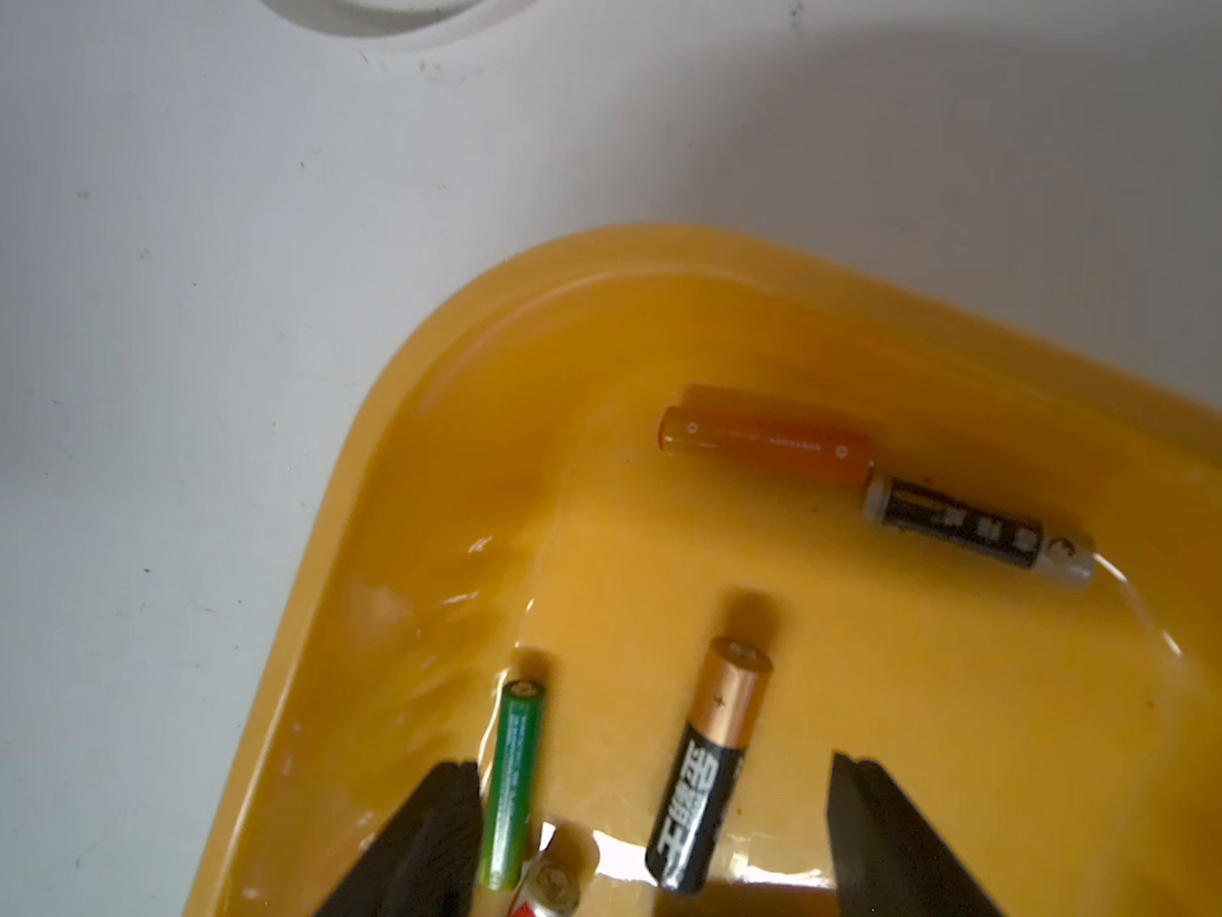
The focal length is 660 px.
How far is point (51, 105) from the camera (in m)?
0.19
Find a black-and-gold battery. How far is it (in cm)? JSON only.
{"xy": [699, 773], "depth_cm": 13.7}
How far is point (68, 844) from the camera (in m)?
0.19
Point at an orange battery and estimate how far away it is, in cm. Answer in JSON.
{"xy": [765, 446], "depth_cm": 13.5}
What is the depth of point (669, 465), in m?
0.15
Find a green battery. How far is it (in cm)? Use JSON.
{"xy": [511, 783], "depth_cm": 14.7}
